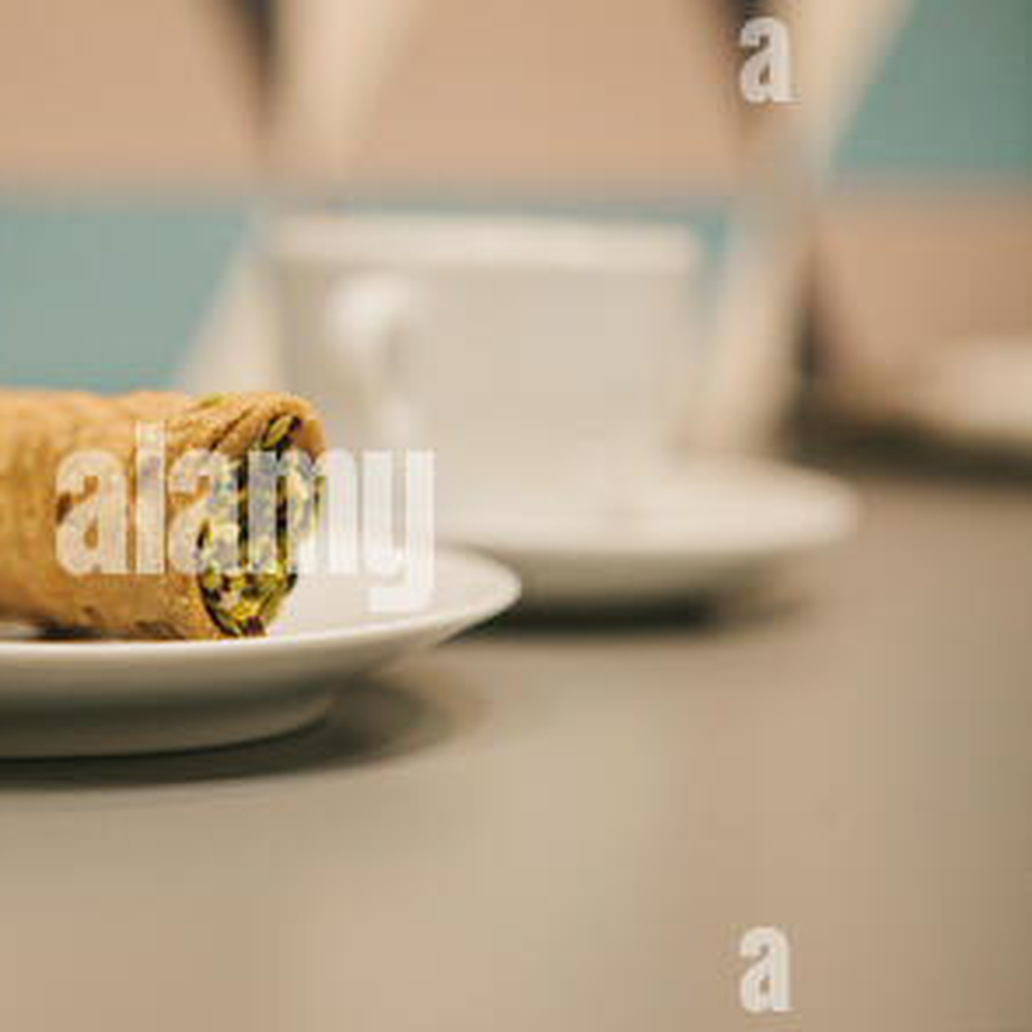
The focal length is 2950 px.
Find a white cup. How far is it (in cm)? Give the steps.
Position in the image: (491, 348)
Endpoints: (281, 306), (683, 390)
Size in the image = sqrt((683 - 281)**2 + (390 - 306)**2) = 411 px
Actual size ~ 8.1 cm
Depth = focal length * actual size / size in the image = 2950 * 8.1 / 411 = 58.1 cm
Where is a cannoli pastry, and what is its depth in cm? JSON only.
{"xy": [26, 502], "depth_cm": 46.8}
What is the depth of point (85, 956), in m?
0.380
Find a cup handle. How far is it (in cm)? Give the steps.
Position in the image: (376, 351)
Endpoints: (362, 274), (393, 446)
Size in the image = sqrt((393 - 362)**2 + (446 - 274)**2) = 175 px
Actual size ~ 3.4 cm
Depth = focal length * actual size / size in the image = 2950 * 3.4 / 175 = 57.3 cm
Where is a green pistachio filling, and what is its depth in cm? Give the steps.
Position in the image: (257, 533)
Endpoints: (229, 631), (288, 418)
Size in the image = sqrt((288 - 229)**2 + (631 - 418)**2) = 221 px
Actual size ~ 3.4 cm
Depth = focal length * actual size / size in the image = 2950 * 3.4 / 221 = 45.4 cm
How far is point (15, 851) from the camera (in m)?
0.411
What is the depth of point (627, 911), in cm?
39.9
